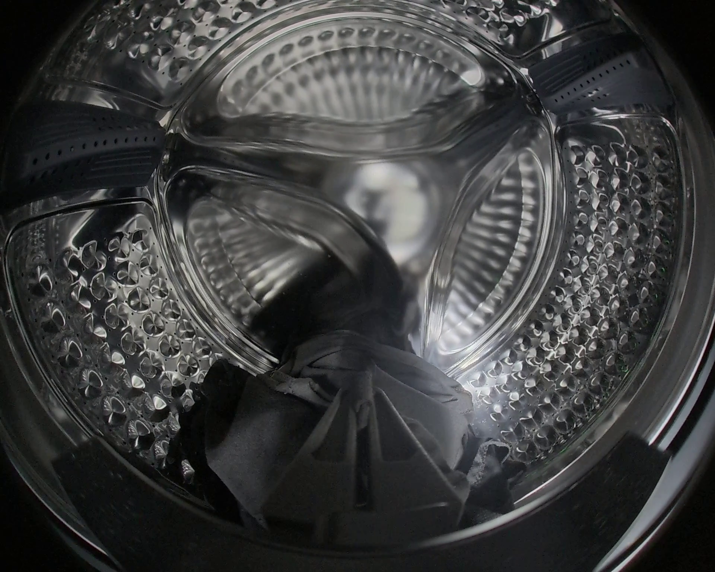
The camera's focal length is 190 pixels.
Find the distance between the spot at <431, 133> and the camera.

About 0.137 meters from the camera.

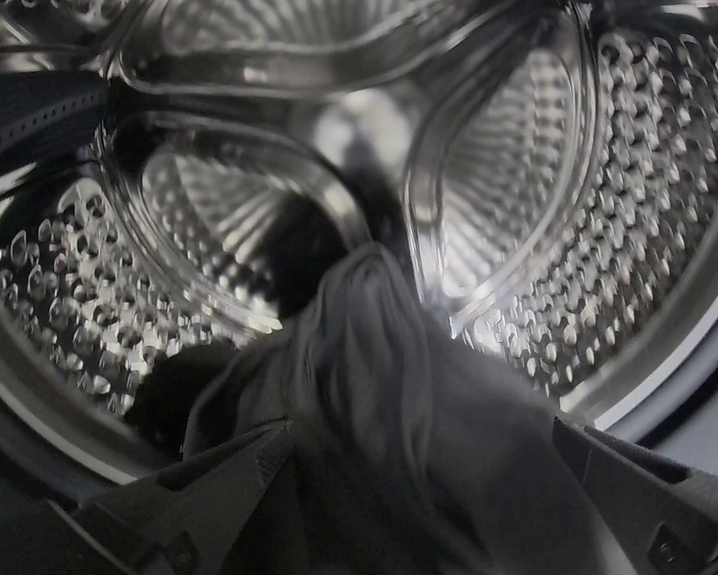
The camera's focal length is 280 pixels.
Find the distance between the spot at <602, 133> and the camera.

About 0.181 meters from the camera.

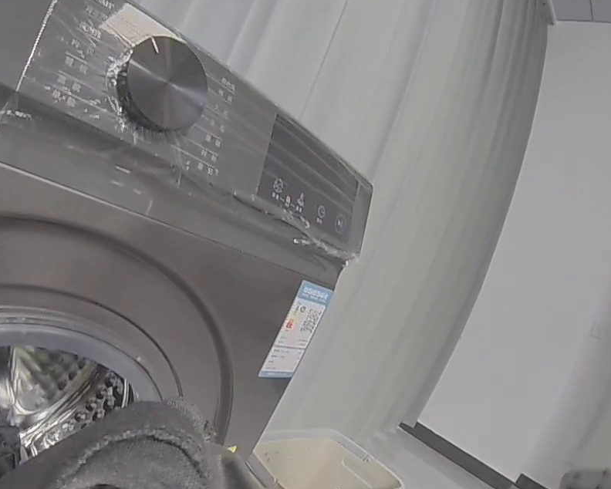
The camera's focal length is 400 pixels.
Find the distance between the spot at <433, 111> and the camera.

About 1.423 meters from the camera.

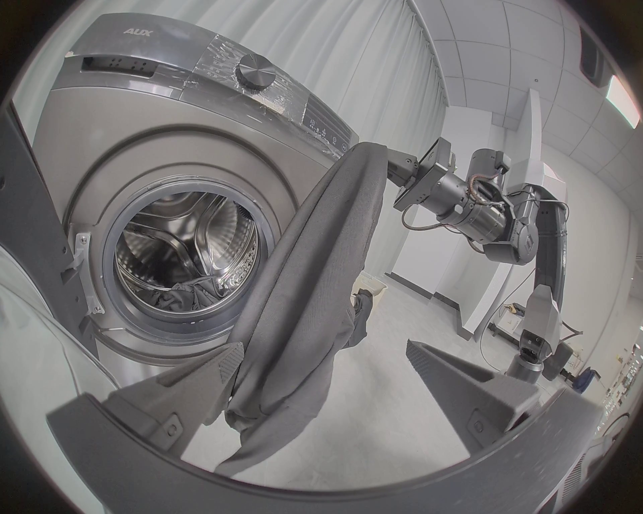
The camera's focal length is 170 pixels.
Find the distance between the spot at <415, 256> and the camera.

About 2.245 meters from the camera.

